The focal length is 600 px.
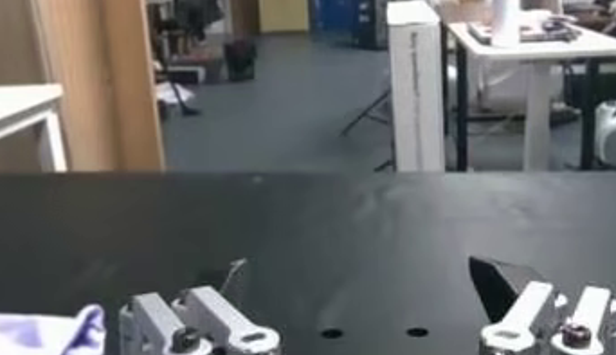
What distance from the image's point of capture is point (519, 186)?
616 millimetres

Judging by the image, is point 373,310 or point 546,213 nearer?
point 373,310

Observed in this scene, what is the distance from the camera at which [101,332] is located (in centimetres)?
42.0

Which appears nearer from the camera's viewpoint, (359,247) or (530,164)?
(359,247)

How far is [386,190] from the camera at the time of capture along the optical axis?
2.079 feet

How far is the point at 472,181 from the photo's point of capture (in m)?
0.64

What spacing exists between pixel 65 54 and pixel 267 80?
3116 mm

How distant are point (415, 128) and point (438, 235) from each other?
859 mm

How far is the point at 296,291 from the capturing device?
0.47 meters

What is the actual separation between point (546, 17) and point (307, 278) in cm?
147.9

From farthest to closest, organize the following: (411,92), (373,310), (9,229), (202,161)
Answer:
1. (202,161)
2. (411,92)
3. (9,229)
4. (373,310)

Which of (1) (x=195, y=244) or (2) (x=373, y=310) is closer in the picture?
(2) (x=373, y=310)

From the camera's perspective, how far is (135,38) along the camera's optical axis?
7.592 ft

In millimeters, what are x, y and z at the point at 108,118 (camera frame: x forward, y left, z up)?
(2556, 847, 257)

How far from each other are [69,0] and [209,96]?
2570mm

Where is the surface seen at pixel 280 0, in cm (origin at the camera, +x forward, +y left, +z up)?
(692.1, 32.7, 209.3)

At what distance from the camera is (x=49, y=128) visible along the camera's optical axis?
1.38 m

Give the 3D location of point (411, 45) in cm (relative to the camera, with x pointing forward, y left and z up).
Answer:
(130.0, -23.2, 29.4)

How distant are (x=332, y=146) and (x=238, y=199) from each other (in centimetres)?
277.9

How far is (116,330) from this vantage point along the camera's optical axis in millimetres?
437

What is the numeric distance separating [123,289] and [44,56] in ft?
6.09

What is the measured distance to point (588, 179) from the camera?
61.6cm

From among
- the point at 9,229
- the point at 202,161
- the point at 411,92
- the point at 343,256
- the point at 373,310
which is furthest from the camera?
the point at 202,161
